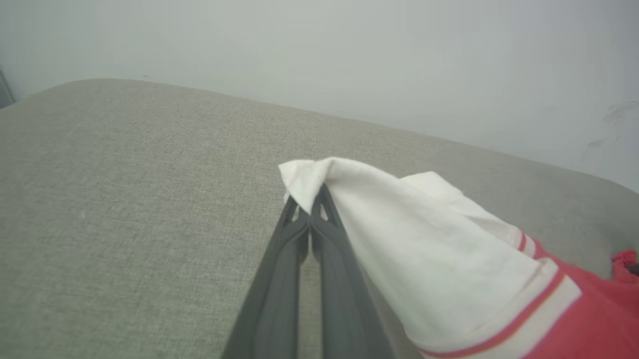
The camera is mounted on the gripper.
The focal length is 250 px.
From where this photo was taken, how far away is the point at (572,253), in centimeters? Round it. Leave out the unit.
23
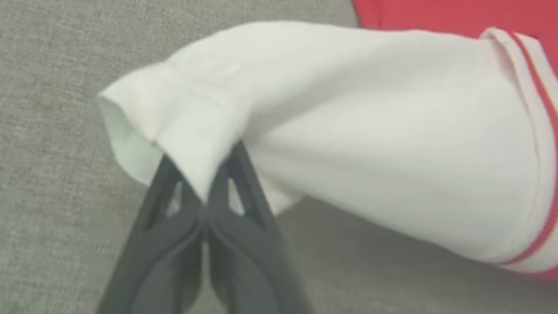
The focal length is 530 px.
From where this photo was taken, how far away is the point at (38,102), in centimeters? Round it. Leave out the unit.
17
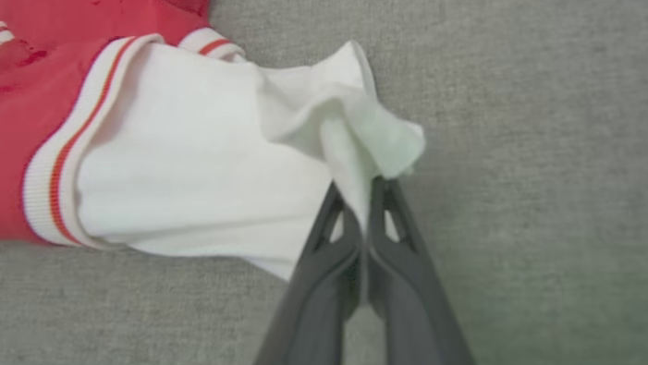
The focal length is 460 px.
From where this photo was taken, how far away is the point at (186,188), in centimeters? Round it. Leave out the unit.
13
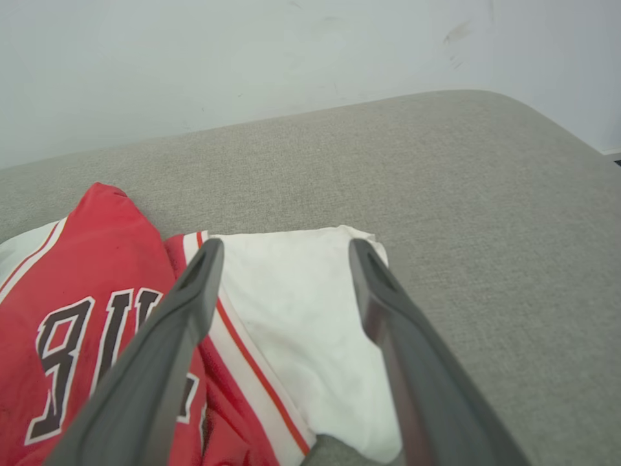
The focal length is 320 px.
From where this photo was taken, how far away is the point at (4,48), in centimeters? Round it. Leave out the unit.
42
